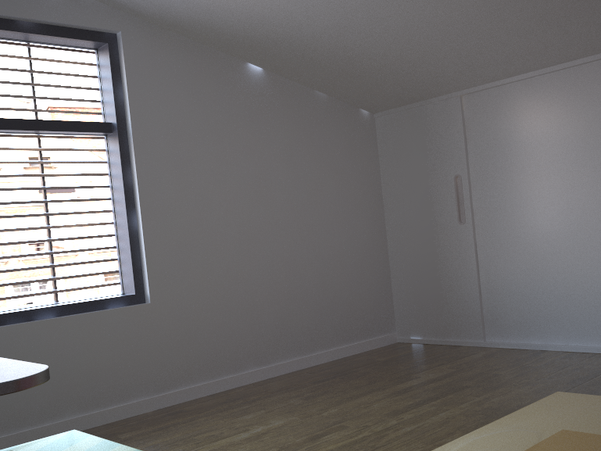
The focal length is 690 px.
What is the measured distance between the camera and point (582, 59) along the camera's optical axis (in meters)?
4.13

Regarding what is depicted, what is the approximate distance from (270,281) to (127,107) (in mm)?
1408

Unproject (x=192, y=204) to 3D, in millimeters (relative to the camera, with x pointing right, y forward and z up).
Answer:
(-644, 4139, 125)

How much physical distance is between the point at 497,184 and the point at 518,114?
47 cm

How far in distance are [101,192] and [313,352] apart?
5.85 feet

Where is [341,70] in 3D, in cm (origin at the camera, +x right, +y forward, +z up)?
(27, 455, 100)

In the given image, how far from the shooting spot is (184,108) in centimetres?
416

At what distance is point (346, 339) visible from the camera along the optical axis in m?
4.93

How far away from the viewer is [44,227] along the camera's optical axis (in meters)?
3.70

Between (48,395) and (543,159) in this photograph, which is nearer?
(48,395)

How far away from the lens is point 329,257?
4881mm

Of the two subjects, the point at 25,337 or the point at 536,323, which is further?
the point at 536,323

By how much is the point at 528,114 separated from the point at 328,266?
1.65 meters

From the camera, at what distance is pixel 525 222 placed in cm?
448

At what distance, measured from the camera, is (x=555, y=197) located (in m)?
4.33

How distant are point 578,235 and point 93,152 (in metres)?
2.92

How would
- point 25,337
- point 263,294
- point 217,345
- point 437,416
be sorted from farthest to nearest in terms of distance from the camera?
point 263,294
point 217,345
point 25,337
point 437,416

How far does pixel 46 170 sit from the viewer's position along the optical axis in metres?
3.73

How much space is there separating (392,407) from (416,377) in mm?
669

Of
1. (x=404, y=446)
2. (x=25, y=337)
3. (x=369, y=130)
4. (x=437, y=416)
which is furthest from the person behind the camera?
(x=369, y=130)

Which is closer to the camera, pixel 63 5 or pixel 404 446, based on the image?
pixel 404 446

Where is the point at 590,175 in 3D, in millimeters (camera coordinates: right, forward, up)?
(1735, 4159, 298)

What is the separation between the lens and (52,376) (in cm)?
348
